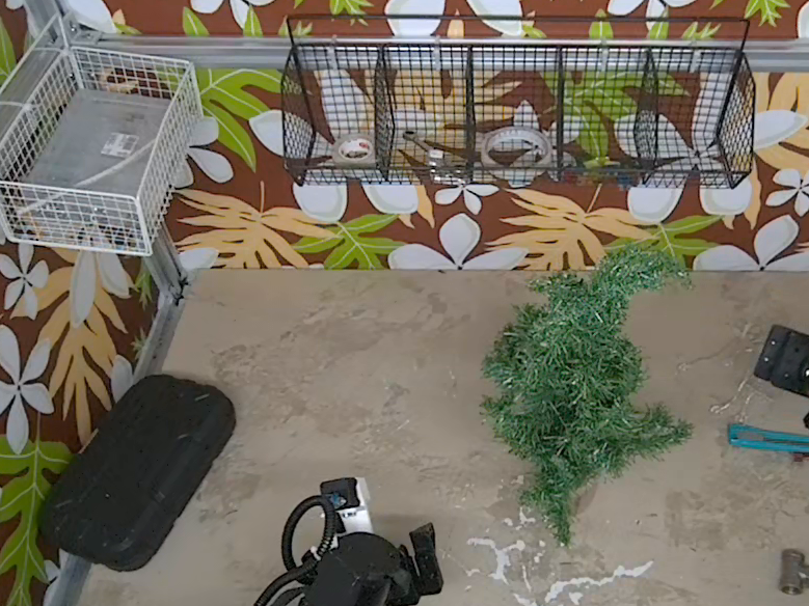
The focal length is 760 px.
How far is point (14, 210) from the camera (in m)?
0.778
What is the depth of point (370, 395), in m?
1.094
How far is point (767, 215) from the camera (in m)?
1.194
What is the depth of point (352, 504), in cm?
76.5
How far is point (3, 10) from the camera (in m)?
0.848
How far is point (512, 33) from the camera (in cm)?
95.0
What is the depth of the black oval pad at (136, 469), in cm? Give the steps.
True span ~ 16.4 cm
Opposite edges: (84, 435), (188, 503)
Span in the image = sqrt((188 - 84)**2 + (503 - 435)**2) = 124 px
Distance = focal length * true span / span in the image = 760 * 16.4 / 124 = 100.5 cm
